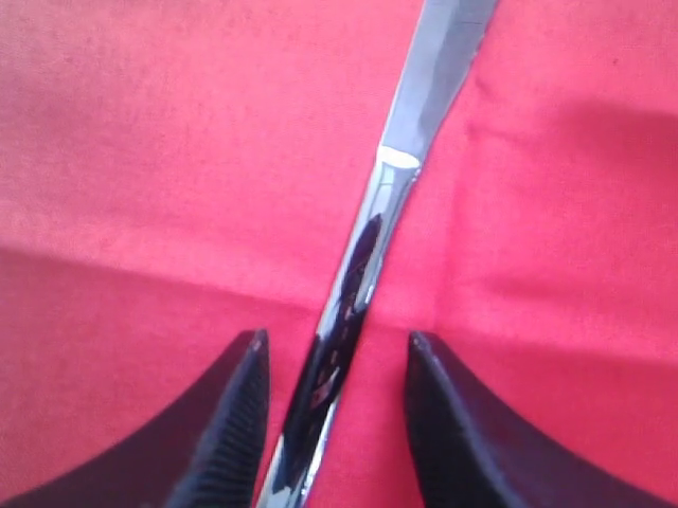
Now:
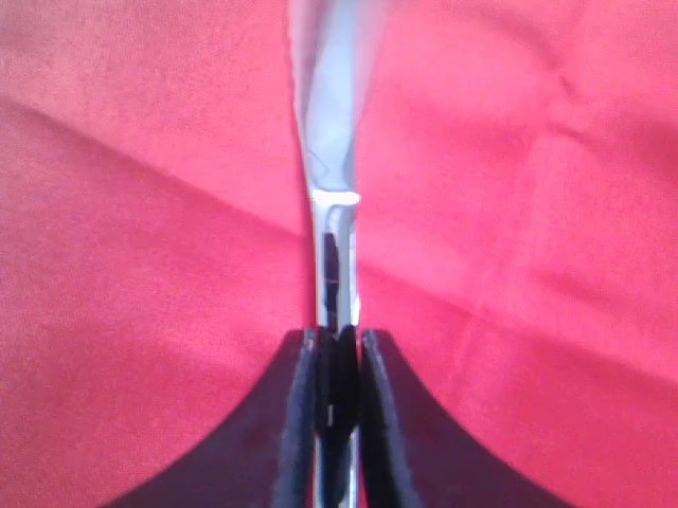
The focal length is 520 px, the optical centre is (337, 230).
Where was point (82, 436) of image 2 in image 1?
out of view
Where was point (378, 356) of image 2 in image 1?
on the gripper
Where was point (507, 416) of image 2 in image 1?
hidden
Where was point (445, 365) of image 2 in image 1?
hidden
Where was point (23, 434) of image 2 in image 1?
out of view
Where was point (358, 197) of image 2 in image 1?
moved
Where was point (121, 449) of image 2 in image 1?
out of view
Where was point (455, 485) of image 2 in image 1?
on the gripper
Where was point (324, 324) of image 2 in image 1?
moved
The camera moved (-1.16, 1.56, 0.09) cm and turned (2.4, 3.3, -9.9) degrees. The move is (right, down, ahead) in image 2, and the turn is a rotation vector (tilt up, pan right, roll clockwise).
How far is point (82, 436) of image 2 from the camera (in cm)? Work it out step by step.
In image 1: out of view, so can't triangulate
Depth by eye ≈ 11.5 cm
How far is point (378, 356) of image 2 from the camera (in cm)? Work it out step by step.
In image 1: it moves with the camera, so can't triangulate
Depth by eye ≈ 10.0 cm
